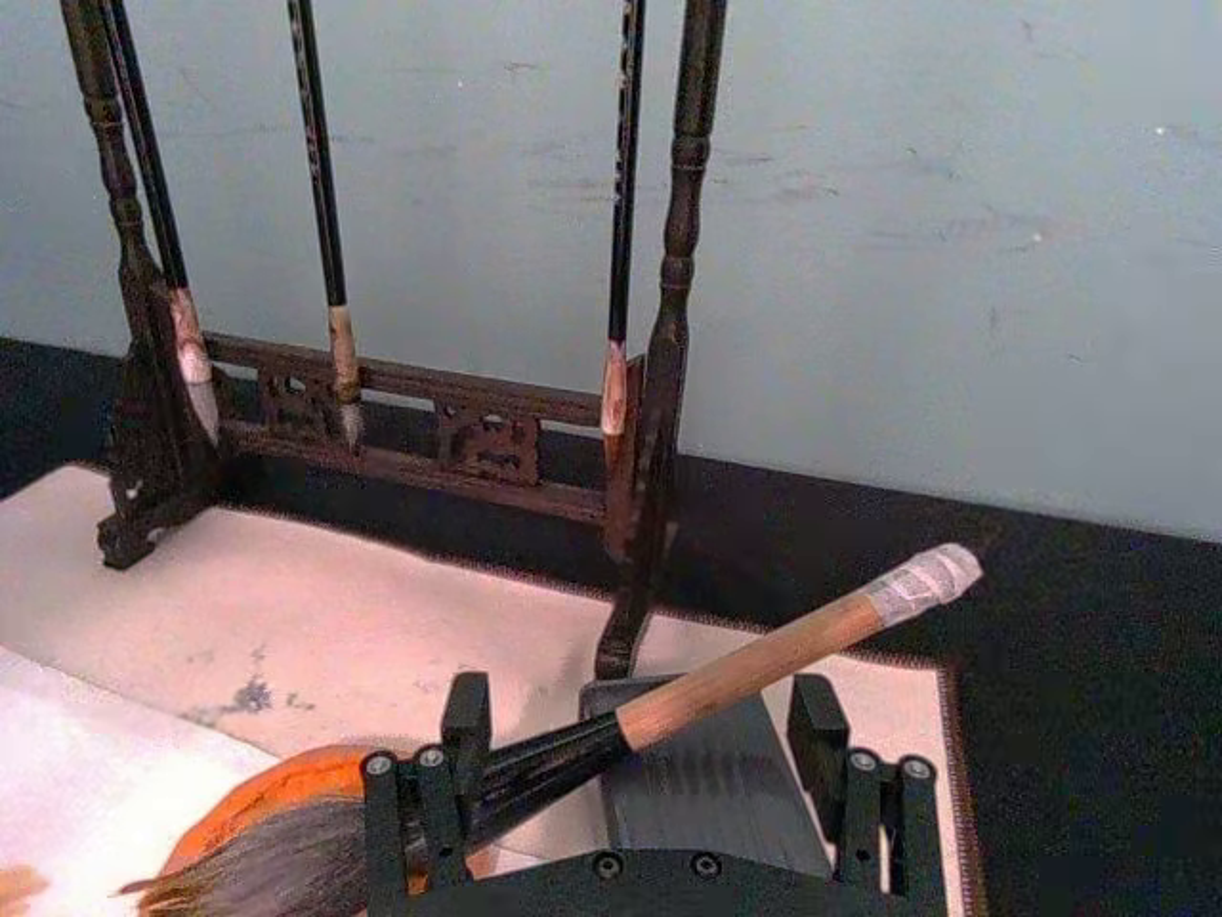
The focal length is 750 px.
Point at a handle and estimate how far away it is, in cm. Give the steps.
Pixel: (940, 574)
Opposite edges: (622, 727), (975, 558)
Size in the image = √((975 - 622)² + (727 - 558)²) = 391 px
True size ≈ 11.4 cm
Distance = focal length · true size / size in the image = 750 · 11.4 / 391 = 21.9 cm
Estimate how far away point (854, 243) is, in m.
0.402
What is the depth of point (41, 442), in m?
0.473
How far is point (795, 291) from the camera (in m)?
0.423
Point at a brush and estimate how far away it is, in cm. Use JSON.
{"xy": [277, 851], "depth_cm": 21.4}
